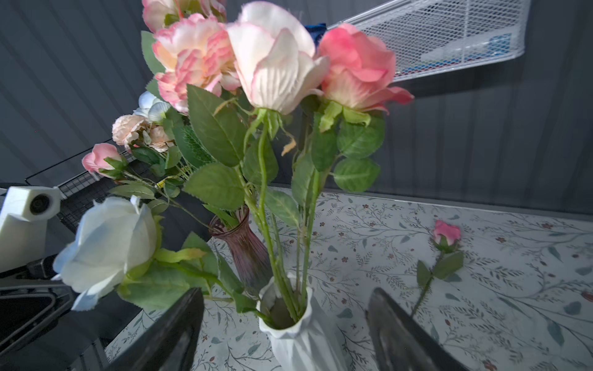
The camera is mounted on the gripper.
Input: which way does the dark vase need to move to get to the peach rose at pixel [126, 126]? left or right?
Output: left
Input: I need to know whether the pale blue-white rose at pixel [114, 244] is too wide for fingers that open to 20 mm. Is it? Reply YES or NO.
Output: YES
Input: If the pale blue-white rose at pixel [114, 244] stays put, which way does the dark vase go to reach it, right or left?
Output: left
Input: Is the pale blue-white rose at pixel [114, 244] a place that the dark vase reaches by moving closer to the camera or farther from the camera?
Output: closer
